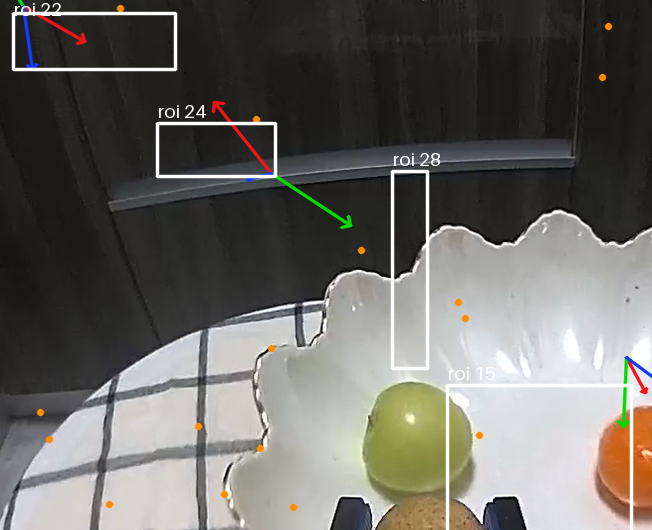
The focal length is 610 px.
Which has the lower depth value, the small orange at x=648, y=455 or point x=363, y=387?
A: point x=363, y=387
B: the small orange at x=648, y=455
B

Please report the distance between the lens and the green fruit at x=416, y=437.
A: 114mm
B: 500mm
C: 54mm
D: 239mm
D

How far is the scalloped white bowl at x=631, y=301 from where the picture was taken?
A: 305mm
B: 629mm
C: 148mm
A

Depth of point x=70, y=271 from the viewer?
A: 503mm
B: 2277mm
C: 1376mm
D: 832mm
D

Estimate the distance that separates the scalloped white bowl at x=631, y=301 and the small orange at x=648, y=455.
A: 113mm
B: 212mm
A

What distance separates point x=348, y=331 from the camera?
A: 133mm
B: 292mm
B

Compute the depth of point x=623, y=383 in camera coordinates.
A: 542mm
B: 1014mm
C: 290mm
C

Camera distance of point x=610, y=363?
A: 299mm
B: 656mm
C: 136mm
A

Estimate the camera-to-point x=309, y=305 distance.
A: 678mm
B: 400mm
B

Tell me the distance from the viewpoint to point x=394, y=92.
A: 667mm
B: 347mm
A

